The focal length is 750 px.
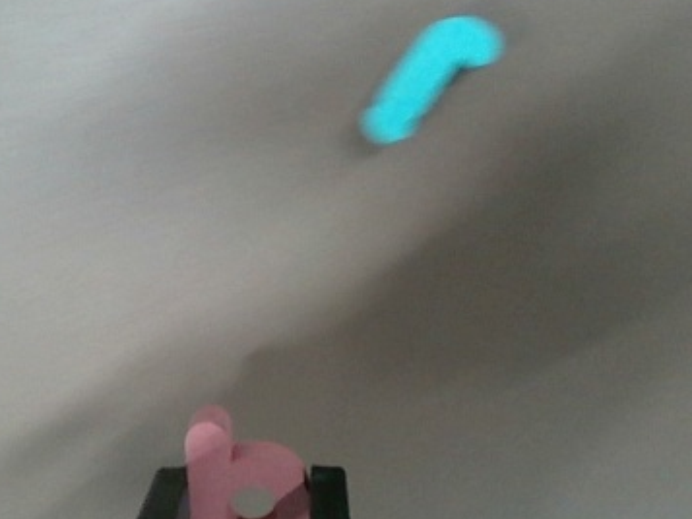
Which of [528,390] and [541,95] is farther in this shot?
[528,390]

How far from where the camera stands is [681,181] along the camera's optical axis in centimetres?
18.3

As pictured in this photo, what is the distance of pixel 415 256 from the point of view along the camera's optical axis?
0.597 feet

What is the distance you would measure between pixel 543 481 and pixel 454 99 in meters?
0.103

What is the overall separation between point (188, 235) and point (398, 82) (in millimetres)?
60

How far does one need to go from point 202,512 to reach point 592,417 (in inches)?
3.98

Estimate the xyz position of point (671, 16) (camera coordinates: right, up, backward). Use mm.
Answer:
(73, 55, -171)

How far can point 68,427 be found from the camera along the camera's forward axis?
18.6 cm

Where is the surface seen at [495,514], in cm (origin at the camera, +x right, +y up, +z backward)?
(3.9, -6.7, -20.4)

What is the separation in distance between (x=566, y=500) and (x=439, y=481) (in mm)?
35

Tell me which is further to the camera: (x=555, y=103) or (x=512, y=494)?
(x=512, y=494)

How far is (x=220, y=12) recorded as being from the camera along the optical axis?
0.162 m

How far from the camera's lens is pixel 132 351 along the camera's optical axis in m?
0.182

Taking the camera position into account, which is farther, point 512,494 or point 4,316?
point 512,494

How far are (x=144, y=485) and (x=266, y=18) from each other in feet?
0.395

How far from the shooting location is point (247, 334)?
184 millimetres

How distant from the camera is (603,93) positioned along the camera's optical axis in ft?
0.574

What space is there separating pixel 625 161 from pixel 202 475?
0.120 metres

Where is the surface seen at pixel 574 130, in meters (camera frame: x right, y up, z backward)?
(0.053, 0.030, -0.177)

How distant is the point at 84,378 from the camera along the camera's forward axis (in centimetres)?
18.3

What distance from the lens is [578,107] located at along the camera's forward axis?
17.5cm
